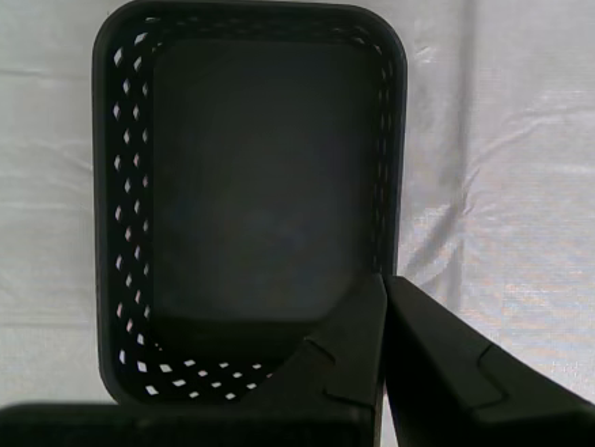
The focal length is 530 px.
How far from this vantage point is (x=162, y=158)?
0.293 metres

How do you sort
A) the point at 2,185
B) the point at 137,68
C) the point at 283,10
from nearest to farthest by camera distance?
the point at 283,10 < the point at 137,68 < the point at 2,185

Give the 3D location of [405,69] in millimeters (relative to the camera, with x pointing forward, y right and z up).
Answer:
(224, 47, 67)

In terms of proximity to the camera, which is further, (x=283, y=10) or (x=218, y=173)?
(x=218, y=173)

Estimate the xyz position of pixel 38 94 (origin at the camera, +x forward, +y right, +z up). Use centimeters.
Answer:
(29.3, -14.1, 7.1)

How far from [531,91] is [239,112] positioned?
0.521ft

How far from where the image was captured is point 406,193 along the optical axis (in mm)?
288

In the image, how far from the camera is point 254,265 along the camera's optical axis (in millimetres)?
301

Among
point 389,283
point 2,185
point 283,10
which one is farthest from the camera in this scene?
point 2,185

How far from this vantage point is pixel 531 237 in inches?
11.34

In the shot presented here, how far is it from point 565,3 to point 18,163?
1.020 feet

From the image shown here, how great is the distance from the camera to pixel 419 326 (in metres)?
0.079

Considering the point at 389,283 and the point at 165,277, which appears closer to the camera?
the point at 389,283

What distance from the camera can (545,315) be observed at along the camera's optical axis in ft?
0.971

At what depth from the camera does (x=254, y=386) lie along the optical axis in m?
0.282

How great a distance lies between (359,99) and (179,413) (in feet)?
0.851

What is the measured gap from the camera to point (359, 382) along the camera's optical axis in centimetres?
6.3

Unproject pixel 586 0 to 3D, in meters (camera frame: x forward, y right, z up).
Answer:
(0.262, 0.153, 0.118)

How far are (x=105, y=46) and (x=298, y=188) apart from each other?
4.65 inches

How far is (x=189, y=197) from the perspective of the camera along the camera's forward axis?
297 millimetres

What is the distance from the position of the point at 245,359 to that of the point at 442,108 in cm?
18.0

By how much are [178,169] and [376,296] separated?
221 mm

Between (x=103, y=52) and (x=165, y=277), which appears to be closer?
(x=103, y=52)
